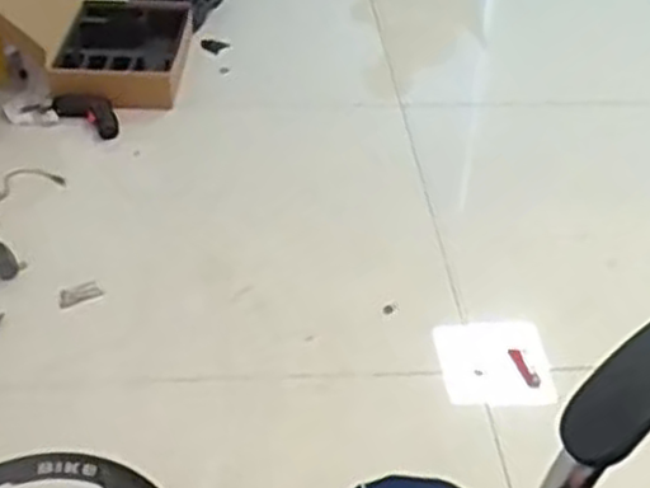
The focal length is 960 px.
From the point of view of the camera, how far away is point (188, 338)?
145.7 centimetres

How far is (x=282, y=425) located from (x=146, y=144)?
0.753 metres

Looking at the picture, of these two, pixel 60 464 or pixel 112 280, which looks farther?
pixel 112 280

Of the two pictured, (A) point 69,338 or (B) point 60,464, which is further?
(A) point 69,338

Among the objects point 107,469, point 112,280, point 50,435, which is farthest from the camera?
point 112,280

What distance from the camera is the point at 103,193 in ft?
5.886

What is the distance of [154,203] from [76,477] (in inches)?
27.87

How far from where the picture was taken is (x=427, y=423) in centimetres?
139.4

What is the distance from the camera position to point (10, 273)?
1596 millimetres

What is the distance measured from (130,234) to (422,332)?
550 millimetres

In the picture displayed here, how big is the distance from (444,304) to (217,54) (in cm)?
103.8

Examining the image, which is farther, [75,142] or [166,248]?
[75,142]

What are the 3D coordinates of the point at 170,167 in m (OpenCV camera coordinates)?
(-0.300, -0.150, 1.857)

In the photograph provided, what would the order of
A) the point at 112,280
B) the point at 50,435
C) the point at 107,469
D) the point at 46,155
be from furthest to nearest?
the point at 46,155 > the point at 112,280 > the point at 50,435 > the point at 107,469

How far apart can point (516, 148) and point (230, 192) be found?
30.01 inches

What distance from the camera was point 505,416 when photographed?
142.3 centimetres

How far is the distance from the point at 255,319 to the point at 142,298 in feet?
0.632

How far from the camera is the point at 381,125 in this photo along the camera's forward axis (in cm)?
185.5

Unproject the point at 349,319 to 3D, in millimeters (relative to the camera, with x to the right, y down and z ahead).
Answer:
(39, 120, 1513)

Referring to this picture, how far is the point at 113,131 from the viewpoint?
1.919 metres

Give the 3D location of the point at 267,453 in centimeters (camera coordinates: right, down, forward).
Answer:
(-8.2, 29.7, 136.0)

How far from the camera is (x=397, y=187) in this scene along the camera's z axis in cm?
171.5

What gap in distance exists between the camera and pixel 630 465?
1.390 m
